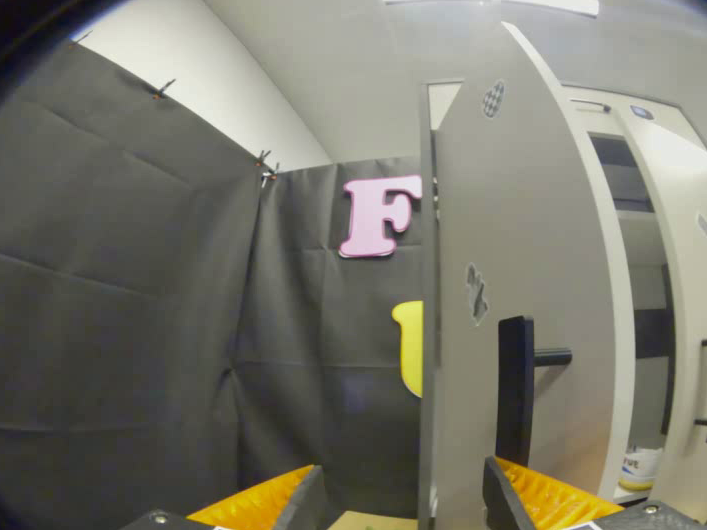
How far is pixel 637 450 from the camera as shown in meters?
0.252

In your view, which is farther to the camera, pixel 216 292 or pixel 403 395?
pixel 216 292

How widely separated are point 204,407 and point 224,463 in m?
0.231

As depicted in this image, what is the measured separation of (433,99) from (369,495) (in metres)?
1.177

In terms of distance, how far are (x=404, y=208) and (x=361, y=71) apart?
1.725 metres

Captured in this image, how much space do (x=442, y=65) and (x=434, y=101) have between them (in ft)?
6.219

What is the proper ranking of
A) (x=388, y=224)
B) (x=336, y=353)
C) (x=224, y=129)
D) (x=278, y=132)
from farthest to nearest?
(x=278, y=132)
(x=224, y=129)
(x=388, y=224)
(x=336, y=353)

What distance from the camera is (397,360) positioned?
88.3cm

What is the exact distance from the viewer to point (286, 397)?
0.924m

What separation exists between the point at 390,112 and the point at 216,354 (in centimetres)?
246.3

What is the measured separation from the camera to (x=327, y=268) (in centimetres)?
108.4

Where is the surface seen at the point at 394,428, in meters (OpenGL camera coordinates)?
(0.105, -0.529, -0.799)

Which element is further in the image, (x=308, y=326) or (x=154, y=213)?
(x=308, y=326)

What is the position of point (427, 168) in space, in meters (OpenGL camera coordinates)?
(0.106, 0.169, -0.456)

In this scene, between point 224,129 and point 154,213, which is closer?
point 154,213

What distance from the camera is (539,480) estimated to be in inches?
3.19

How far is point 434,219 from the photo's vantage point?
42.6cm

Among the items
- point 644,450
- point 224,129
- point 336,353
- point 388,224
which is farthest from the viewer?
point 224,129

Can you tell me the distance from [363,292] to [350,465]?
2.050ft

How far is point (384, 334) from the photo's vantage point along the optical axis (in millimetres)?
930

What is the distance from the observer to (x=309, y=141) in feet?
9.021

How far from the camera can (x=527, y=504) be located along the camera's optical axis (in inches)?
2.66

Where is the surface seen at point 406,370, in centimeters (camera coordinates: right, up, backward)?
(14.6, -33.8, -84.9)
